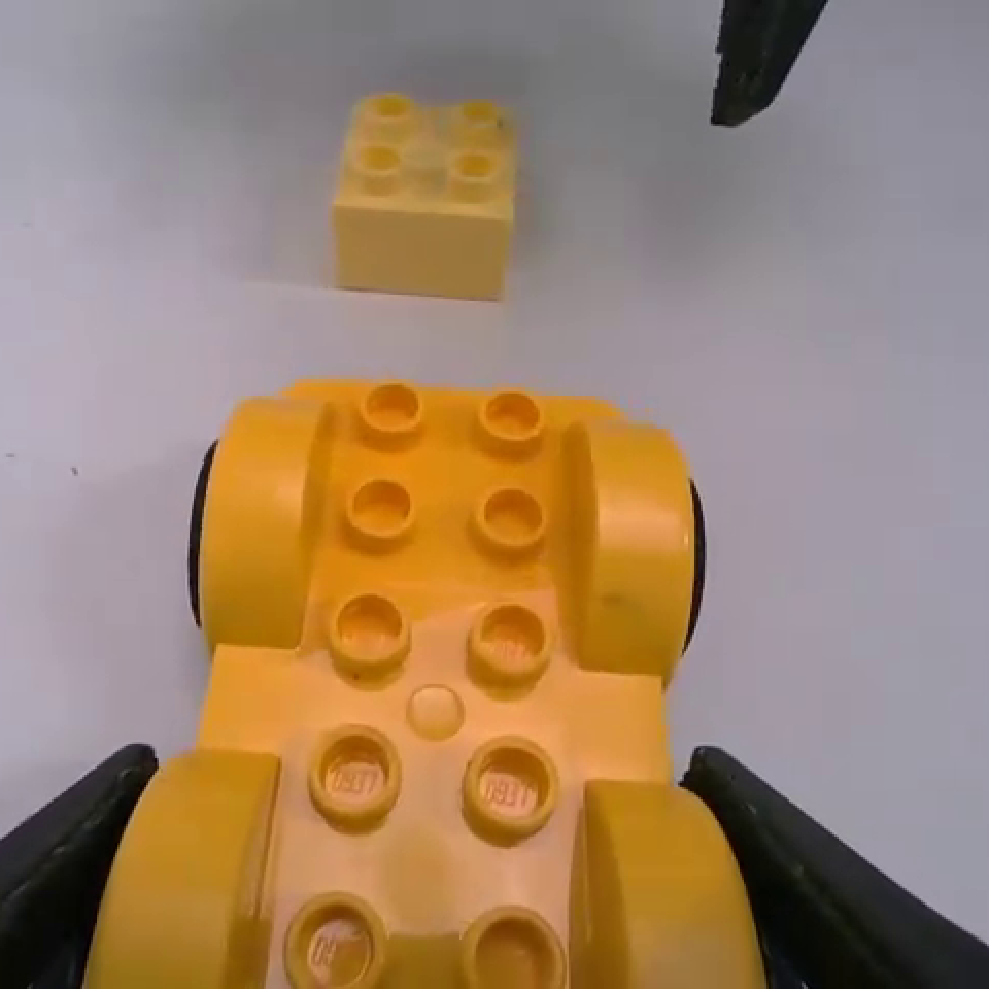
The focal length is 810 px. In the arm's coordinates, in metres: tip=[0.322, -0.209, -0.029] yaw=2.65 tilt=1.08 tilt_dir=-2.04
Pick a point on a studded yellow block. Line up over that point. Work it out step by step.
Studded yellow block: at (423, 200)
Going straight down, the gripper lands at: (415, 794)
Offset right in the image ≈ 0.002 m
Offset up in the image ≈ 0.098 m
Image right, in the arm's axes = (cos(yaw), sin(yaw)) = (cos(2.65), sin(2.65)) = (-0.882, 0.472)
Image up, in the arm's axes = (-sin(yaw), cos(yaw)) = (-0.472, -0.882)
Move = offset right × image right + offset up × image up = 0.002 × (-0.882, 0.472) + 0.098 × (-0.472, -0.882) = (-0.048, -0.085) m
New position = tip + move = (0.322, -0.209) + (-0.048, -0.085) = (0.274, -0.294) m
Length of the move = √((-0.048)² + (-0.085)²) = 0.098 m
Lined up before moving (within 0.02 m)? 0.098 ≥ 0.02, so no
